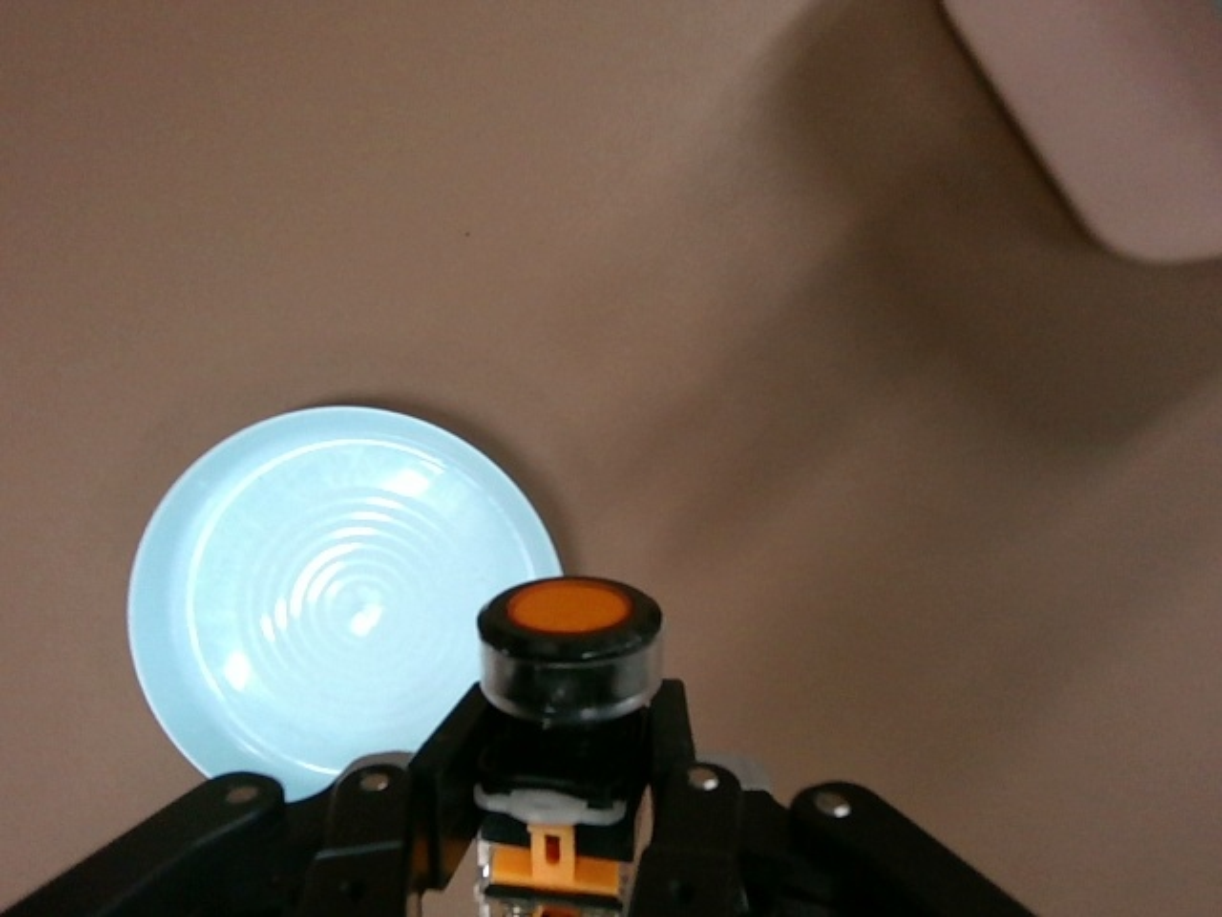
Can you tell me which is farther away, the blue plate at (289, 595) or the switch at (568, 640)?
the blue plate
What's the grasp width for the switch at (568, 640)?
0.029 meters
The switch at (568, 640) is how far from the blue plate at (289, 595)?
0.246 meters
